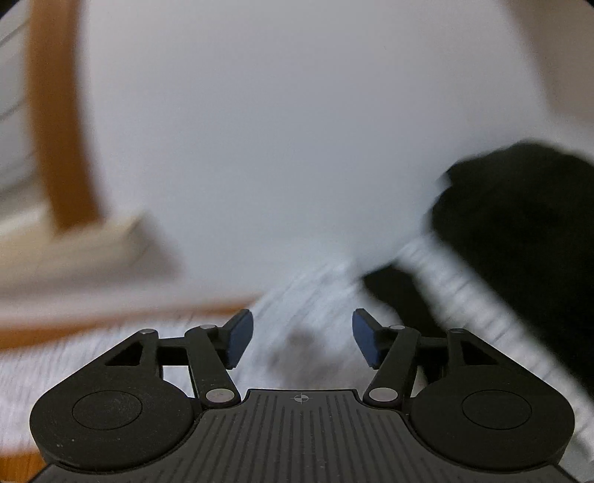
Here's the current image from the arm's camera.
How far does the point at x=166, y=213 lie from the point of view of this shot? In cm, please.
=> Looks like 22.6 centimeters.
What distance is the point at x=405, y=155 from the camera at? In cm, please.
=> 25.1 centimeters or so.
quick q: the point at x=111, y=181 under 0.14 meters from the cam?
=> no
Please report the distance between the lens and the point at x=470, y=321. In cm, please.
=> Depth: 18.8 centimeters.
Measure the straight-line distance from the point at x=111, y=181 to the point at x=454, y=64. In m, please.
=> Approximately 0.357 meters.
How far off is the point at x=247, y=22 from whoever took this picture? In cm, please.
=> It's 16.5 centimeters away.
